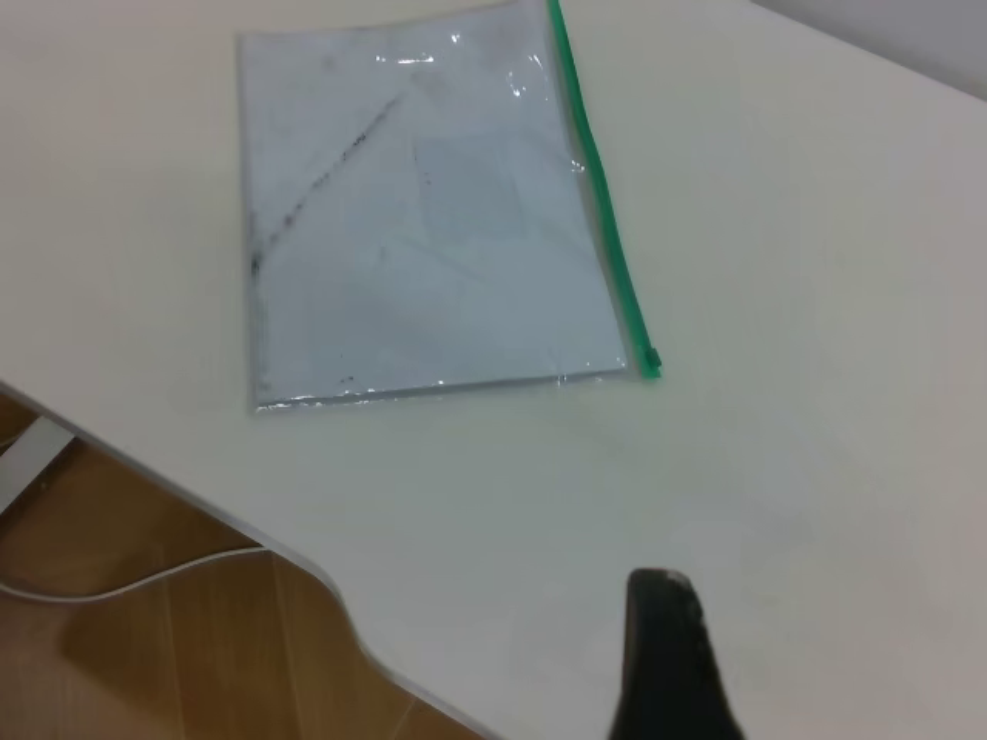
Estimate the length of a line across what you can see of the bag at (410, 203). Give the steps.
Real size ≈ 23.6 cm
Endpoints: (245, 216), (608, 188)
Apparent size = √((608 − 245)² + (216 − 188)²) = 364 px
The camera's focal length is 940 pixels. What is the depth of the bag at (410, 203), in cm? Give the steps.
Depth = focal length × real size / apparent size = 940 × 23.6 / 364 = 60.9 cm
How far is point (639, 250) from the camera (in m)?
0.606
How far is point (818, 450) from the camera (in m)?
0.540
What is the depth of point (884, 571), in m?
0.505
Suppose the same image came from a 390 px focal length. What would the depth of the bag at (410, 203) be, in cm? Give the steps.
Depth = focal length × real size / apparent size = 390 × 23.6 / 364 = 25.3 cm
